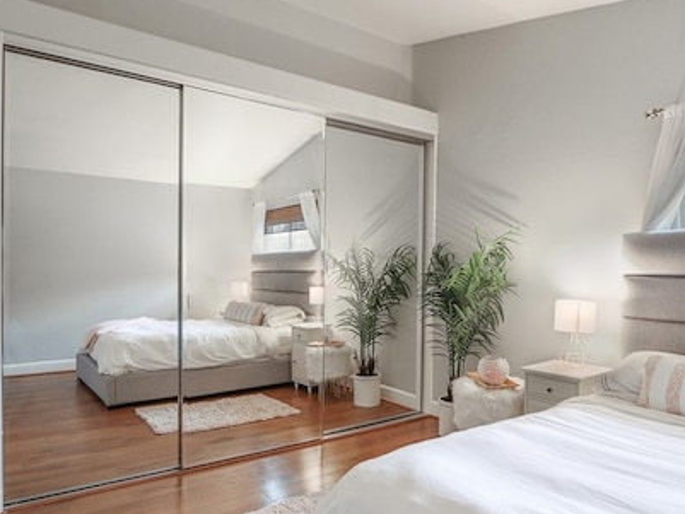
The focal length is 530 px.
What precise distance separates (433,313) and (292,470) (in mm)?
1407

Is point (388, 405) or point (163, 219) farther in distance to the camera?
point (388, 405)

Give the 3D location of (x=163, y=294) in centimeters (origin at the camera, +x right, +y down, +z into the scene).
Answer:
(-100, 21, 297)

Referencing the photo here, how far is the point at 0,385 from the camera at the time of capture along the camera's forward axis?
7.86ft

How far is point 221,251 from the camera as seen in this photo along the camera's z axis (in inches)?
124

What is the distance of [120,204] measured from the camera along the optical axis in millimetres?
2875

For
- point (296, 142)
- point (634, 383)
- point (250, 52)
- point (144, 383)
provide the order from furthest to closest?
point (296, 142) > point (144, 383) > point (250, 52) > point (634, 383)

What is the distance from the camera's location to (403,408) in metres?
3.99

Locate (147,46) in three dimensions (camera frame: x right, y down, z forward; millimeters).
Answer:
(-970, -1045, 2730)

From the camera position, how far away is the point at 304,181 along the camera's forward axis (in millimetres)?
3512

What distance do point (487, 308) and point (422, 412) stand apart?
1.22 m

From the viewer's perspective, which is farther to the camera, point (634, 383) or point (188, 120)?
point (188, 120)

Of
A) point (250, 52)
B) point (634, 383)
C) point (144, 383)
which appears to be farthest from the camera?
point (144, 383)

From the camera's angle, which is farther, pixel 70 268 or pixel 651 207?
pixel 70 268

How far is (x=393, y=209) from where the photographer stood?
156 inches

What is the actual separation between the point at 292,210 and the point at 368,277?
752mm

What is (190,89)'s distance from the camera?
304cm

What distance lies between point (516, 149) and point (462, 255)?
0.85 meters

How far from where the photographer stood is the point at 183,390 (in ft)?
9.92

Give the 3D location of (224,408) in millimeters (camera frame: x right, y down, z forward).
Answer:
(-715, 930, 3196)

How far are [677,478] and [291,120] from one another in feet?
9.34

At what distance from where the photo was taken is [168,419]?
9.77 feet

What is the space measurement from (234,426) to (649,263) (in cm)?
256
